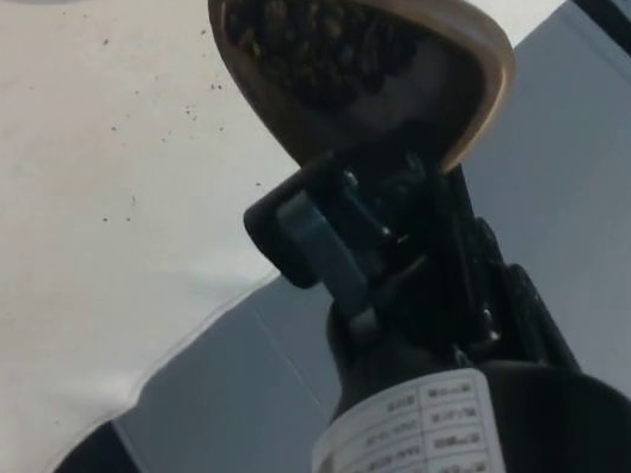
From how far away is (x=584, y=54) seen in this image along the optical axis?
47.04 inches

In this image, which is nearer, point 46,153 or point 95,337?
point 46,153

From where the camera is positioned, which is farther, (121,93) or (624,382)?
(624,382)

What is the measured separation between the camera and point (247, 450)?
4.484ft

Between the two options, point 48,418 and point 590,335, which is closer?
point 48,418

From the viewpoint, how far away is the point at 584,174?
1161 millimetres

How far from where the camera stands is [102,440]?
1.523m

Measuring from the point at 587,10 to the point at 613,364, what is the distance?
1.938 feet

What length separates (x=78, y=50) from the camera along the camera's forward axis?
0.376 metres

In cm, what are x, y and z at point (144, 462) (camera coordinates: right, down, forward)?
(-34.9, 46.1, 147.4)

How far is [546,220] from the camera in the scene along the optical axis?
3.855 ft

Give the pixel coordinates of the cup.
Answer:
(359, 51)

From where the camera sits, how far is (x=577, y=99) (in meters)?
1.185

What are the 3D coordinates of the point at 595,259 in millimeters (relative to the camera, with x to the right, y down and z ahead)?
(438, 37, 1137)

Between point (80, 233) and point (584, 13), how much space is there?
3.271ft

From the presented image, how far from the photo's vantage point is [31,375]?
628mm

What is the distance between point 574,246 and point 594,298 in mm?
86

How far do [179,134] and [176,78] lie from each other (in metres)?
0.053
